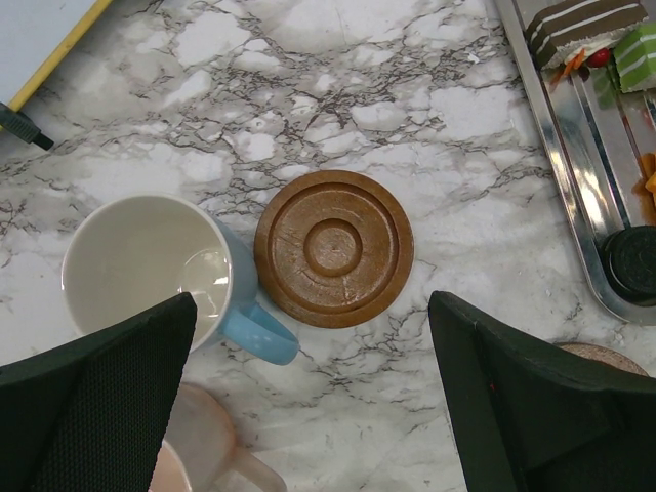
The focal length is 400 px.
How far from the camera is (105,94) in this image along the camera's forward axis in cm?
30.8

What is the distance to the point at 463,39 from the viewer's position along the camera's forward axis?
29.8cm

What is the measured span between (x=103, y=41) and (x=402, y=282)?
298mm

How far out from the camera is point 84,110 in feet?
1.009

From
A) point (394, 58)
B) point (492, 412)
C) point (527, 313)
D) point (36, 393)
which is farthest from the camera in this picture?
point (394, 58)

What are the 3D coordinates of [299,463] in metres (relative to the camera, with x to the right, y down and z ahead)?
(-0.022, 0.144, 0.271)

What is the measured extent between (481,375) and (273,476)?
0.726ft

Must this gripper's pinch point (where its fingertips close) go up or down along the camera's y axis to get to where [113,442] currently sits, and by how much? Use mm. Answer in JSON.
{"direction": "down", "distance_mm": 26}

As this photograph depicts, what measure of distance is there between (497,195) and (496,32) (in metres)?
0.125

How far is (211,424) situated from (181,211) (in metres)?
0.129

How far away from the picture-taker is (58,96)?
0.310 m

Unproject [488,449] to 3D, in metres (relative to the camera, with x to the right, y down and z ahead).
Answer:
(0.038, 0.048, 0.096)

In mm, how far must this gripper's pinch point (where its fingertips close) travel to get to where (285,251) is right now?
133

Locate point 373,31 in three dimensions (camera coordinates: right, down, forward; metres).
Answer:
(0.032, -0.167, 0.303)

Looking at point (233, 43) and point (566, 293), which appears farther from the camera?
point (233, 43)

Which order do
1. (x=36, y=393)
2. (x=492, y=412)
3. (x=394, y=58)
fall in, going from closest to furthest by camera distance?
(x=36, y=393)
(x=492, y=412)
(x=394, y=58)

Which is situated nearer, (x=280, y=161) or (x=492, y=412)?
(x=492, y=412)

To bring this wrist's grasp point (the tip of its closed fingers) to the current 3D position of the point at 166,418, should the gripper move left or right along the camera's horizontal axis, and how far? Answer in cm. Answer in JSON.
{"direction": "left", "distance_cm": 4.3}

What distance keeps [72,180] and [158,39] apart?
0.128m

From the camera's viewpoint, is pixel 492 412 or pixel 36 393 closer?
pixel 36 393

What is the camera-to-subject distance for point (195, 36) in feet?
1.017

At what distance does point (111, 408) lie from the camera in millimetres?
91

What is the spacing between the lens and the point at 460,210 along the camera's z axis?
28.5 cm

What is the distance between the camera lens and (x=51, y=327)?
0.952 ft

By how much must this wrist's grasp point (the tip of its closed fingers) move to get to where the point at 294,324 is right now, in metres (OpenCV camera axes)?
(-0.019, 0.032, 0.132)

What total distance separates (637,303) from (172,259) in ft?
1.015

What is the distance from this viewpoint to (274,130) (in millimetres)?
298
